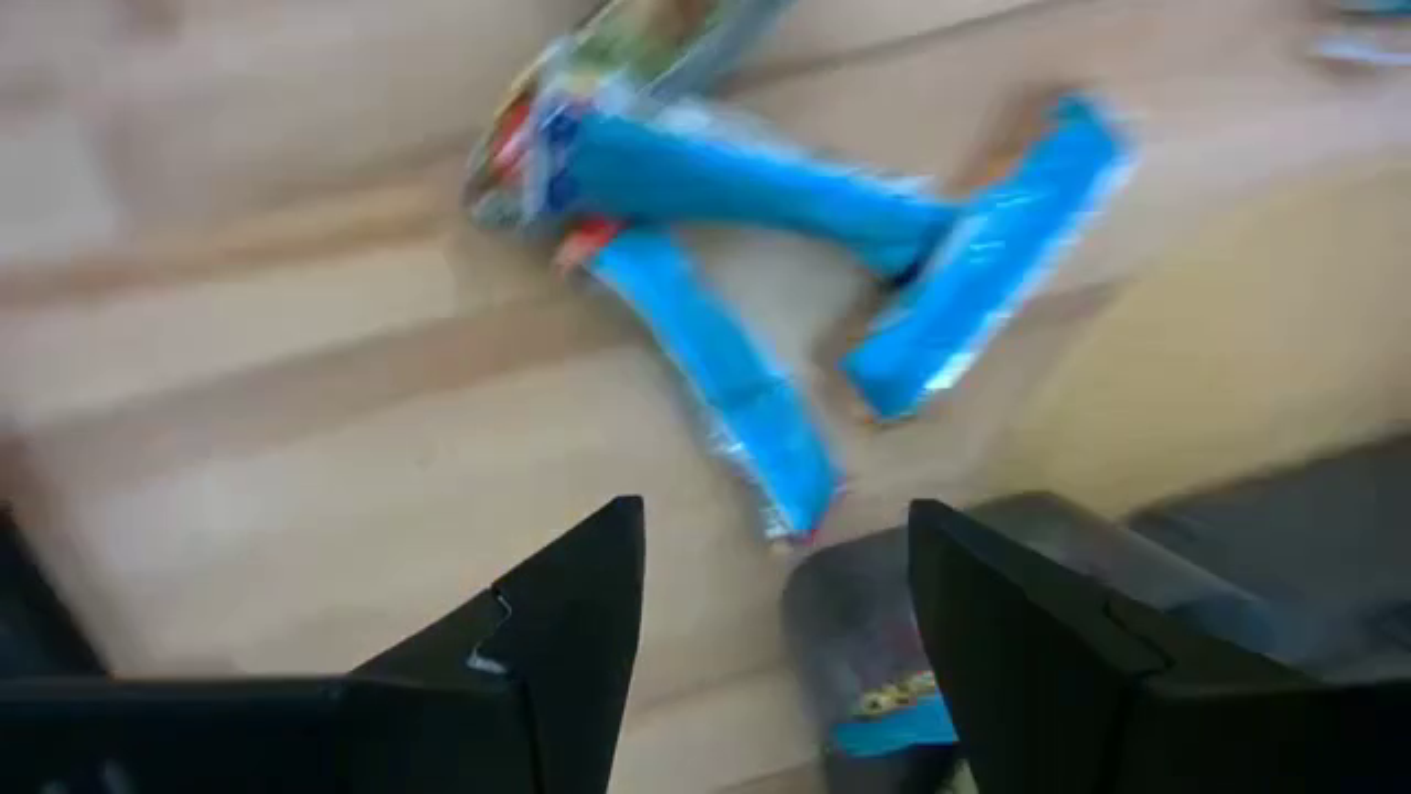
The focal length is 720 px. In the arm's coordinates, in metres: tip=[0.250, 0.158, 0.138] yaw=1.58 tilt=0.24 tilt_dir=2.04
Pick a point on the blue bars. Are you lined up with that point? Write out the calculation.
Blue bars: at (728, 409)
Going straight down, the gripper lands at: (658, 365)
Gap right in the picture ≈ 0.020 m
Gap up in the picture ≈ -0.011 m
Picture right, in the arm's axes = (cos(yaw), sin(yaw)) = (cos(1.58), sin(1.58)) = (-0.009, 1.000)
Picture up, in the arm's axes = (-sin(yaw), cos(yaw)) = (-1.000, -0.009)
Move = gap right × picture right + gap up × picture up = 0.020 × (-0.009, 1.000) + (-0.011) × (-1.000, -0.009) = (0.011, 0.020) m
New position = tip + move = (0.250, 0.158) + (0.011, 0.020) = (0.261, 0.178) m
Distance to move = √(0.011² + 0.020²) = 0.023 m
Lined up (within 0.02 m)? 0.023 ≥ 0.02, so no
